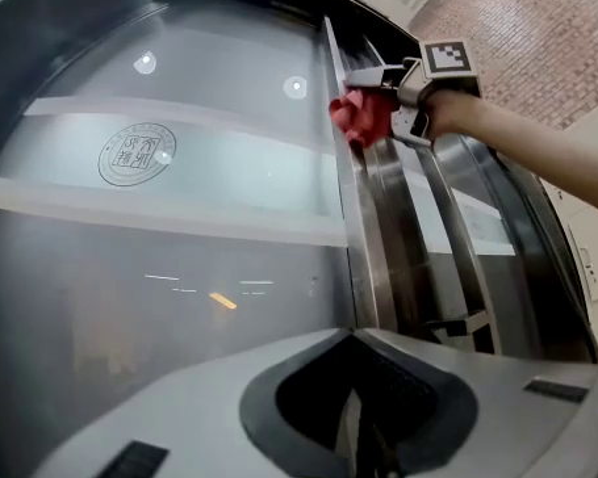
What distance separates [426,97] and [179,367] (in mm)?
441

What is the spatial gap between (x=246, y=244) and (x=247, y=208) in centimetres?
5.5

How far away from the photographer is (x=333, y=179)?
13.76 inches

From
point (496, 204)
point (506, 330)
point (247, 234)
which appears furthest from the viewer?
point (496, 204)

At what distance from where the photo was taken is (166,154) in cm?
26.8

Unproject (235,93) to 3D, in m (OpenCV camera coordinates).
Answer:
(-0.142, -0.298, 0.357)

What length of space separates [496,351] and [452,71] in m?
0.435

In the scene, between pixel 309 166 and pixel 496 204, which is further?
pixel 496 204

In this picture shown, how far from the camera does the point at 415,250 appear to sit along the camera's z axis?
1.115 feet

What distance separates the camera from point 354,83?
0.249m

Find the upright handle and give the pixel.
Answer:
(364, 216)

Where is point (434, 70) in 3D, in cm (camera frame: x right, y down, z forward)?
(15.4, -21.0, 15.7)

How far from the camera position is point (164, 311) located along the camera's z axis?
204 mm

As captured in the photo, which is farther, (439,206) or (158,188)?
(439,206)

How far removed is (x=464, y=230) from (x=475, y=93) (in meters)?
0.248

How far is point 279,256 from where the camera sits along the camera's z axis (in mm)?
274

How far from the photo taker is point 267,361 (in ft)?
0.252

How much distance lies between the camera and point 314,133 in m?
0.382
